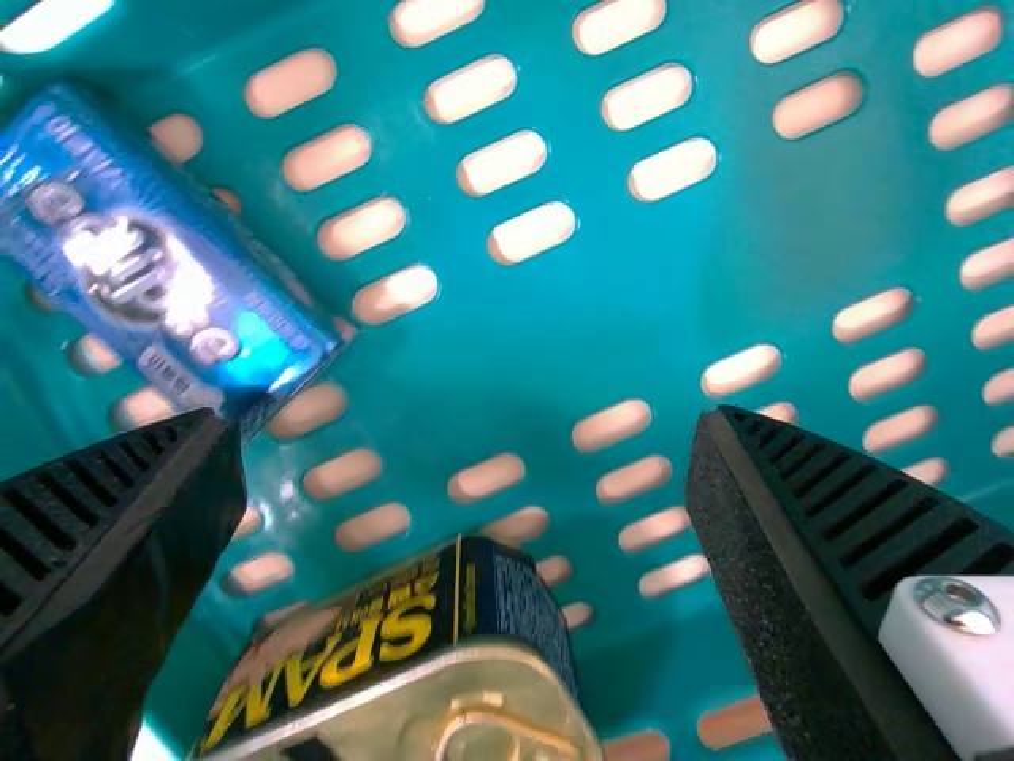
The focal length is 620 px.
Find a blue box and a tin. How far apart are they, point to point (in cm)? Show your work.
Blue box: at (157, 262), depth: about 13.0 cm
Tin: at (499, 696), depth: about 13.0 cm
Offset in the image plane: about 11.7 cm
Depth offset = 13.0 - 13.0 = 0.0 cm
Total distance = sqrt(offset in the image plane^2 + depth offset^2) = sqrt(11.7^2 + 0.0^2) = 11.7 cm
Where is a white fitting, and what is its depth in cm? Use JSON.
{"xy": [962, 634], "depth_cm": 5.8}
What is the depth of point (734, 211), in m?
0.150
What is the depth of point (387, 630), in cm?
14.5
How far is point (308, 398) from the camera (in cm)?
15.9
